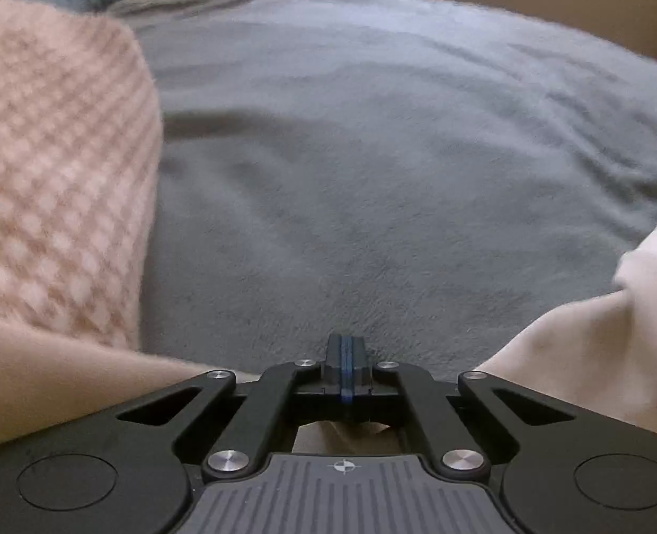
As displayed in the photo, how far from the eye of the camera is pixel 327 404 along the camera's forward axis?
0.099 metres

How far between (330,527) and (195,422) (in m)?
0.040

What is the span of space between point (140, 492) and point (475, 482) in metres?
0.060

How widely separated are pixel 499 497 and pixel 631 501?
0.084 feet

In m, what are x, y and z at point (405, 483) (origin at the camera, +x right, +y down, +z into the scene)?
(0.013, 0.038, 0.062)

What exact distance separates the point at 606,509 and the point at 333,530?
1.84 inches

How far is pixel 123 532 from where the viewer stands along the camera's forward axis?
1.82 inches

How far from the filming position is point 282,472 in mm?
66

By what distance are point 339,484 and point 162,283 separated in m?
0.192

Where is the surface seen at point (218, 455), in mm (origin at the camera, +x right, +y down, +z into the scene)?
(-21, 36, 68)

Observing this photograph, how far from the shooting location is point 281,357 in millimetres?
197

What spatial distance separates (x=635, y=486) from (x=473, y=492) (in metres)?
0.032

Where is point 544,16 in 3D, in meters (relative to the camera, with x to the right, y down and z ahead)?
(0.822, -0.950, 1.119)

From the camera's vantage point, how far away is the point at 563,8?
3.546ft

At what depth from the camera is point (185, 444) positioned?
0.244ft

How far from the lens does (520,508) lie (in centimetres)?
5.1

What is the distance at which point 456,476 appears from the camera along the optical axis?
0.206 feet

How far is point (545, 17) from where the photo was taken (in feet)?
3.680
